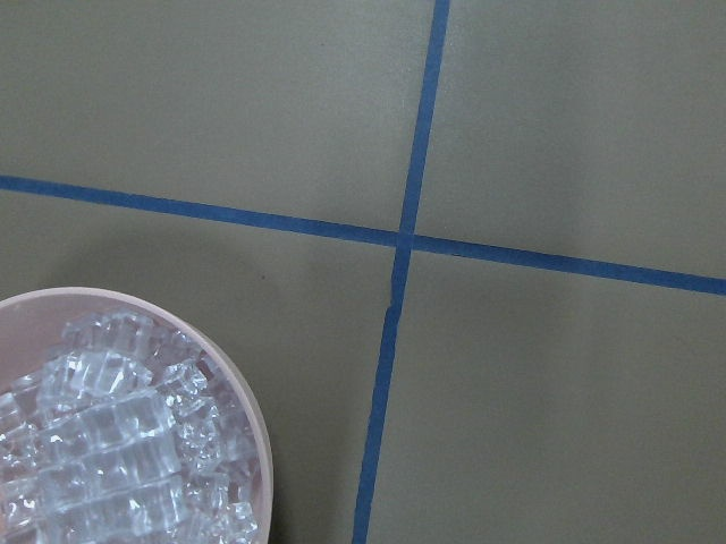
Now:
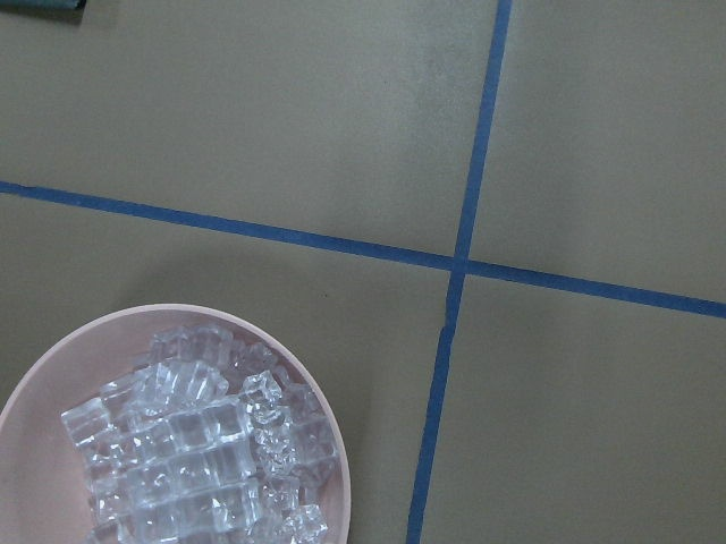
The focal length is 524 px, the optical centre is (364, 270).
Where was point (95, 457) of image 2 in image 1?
[9, 457]
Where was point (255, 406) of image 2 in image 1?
[177, 398]
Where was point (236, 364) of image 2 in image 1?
[156, 353]
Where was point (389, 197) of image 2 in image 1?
[329, 170]
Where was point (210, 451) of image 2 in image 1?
[127, 448]
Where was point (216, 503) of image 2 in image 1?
[133, 505]
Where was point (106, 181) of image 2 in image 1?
[23, 159]
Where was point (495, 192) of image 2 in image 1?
[442, 161]
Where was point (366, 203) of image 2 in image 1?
[304, 176]
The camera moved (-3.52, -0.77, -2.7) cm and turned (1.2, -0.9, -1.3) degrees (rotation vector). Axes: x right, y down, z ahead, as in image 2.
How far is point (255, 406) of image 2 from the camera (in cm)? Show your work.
Same point in image 1: (177, 398)
Lens distortion: small
Corrected for the turn = (177, 398) rotated by (-1.2, 0.9, 1.3) degrees = (182, 405)
Parallax in x = 182 - 255 = -73 px
Pixels from centre = 182 - 364 = -182 px
Depth = (focal length * move right - pixels from centre * move ahead) / parallax = (524 * (-3.52) - (-182) * (-2.7)) / (-73) = (-1844.48 - 491.4) / (-73) = -2335.88 / (-73) = 32.0 cm
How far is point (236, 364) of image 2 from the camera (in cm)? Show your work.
Same point in image 1: (156, 353)
Lens distortion: small
Corrected for the turn = (156, 353) rotated by (-1.2, 0.9, 1.3) degrees = (163, 359)
Parallax in x = 163 - 236 = -73 px
Pixels from centre = 163 - 364 = -201 px
Depth = (focal length * move right - pixels from centre * move ahead) / parallax = (524 * (-3.52) - (-201) * (-2.7)) / (-73) = (-1844.48 - 542.7) / (-73) = -2387.18 / (-73) = 32.7 cm
